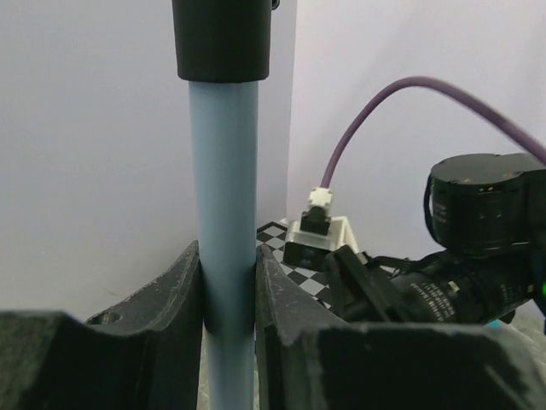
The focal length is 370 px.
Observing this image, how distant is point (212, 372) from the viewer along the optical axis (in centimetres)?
13.7

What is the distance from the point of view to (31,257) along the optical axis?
1.517 ft

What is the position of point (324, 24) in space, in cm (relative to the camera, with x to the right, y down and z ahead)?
(10.1, -35.9, 74.1)

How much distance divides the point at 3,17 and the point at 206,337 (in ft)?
1.452

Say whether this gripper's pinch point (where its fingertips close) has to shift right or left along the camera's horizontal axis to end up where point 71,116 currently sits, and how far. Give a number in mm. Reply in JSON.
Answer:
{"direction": "left", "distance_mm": 247}

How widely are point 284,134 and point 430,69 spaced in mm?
325

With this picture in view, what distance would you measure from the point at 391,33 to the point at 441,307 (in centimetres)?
58.0

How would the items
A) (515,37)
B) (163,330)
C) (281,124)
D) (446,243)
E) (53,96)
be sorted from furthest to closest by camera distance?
(281,124) → (515,37) → (53,96) → (446,243) → (163,330)

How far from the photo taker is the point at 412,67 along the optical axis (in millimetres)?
673

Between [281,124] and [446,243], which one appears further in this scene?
[281,124]

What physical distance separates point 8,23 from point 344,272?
438 millimetres

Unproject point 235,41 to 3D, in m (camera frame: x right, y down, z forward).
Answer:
(-0.009, -0.038, 0.085)

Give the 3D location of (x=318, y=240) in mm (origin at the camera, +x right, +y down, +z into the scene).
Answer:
(35, 28, 292)

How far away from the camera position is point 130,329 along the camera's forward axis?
0.065 m

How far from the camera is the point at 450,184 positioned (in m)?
0.240

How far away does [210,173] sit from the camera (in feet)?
0.331

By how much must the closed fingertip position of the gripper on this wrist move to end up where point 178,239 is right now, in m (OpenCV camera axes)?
(-0.160, 0.046, 0.526)

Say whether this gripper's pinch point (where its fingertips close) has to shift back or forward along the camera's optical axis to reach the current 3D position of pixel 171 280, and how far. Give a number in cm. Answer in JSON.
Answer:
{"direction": "back", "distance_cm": 4.9}

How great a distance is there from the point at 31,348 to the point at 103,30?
539 millimetres

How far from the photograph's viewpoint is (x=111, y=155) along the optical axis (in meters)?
0.521

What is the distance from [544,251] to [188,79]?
255 millimetres

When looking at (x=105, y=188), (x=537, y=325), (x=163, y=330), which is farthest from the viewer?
(x=537, y=325)

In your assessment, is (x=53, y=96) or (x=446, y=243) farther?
(x=53, y=96)

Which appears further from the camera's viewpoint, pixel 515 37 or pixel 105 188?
pixel 515 37

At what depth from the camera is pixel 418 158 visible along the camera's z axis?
71.8 cm

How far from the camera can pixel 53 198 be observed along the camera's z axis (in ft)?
1.536

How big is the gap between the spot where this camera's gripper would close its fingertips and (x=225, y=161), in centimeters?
5.8
